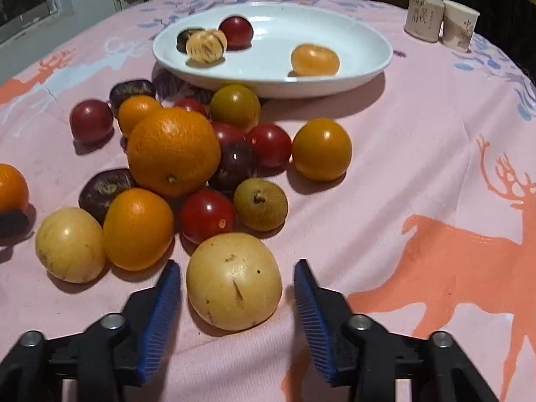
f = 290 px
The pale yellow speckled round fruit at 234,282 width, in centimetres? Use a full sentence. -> Side to side, the width of the pale yellow speckled round fruit at 234,282 is about 4 cm.
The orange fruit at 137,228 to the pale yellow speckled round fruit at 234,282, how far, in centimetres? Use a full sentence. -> As the crow flies, the orange fruit at 137,228 to the pale yellow speckled round fruit at 234,282 is 5 cm.
